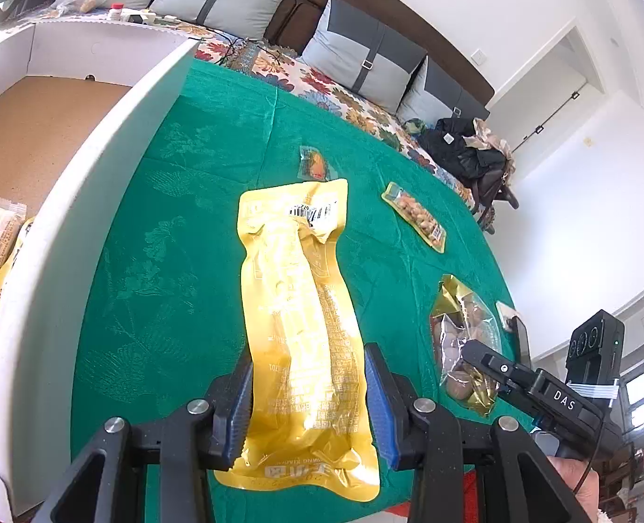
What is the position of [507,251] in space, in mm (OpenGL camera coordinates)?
(1592, 109, -2109)

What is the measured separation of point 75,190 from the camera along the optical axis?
9.8 centimetres

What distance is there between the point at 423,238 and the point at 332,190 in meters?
0.38

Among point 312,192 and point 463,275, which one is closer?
point 312,192

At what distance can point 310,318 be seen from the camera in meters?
0.11

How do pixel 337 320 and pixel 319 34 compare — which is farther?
pixel 319 34

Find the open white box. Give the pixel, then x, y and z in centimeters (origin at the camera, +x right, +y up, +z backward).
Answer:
[71, 217], at (-11.8, 2.3, -9.7)

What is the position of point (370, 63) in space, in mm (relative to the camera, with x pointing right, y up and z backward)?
(232, 923, -1100)

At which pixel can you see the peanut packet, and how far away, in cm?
(416, 217), 48.8 cm

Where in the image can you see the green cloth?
(193, 246)

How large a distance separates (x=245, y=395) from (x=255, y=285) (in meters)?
0.05

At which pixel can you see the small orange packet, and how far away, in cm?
(315, 167), 39.6 cm

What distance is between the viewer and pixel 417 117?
131.2 centimetres

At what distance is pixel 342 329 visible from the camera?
11.5cm

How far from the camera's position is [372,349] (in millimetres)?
108

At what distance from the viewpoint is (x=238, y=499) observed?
14.0 centimetres

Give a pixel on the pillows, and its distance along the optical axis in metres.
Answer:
(367, 58), 1.084 metres

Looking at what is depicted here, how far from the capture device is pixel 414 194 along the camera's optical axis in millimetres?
598

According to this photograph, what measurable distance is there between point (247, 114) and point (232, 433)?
0.46 metres

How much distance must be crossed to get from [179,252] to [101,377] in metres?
0.12

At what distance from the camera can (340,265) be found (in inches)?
12.89

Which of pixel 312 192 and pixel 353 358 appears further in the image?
pixel 312 192
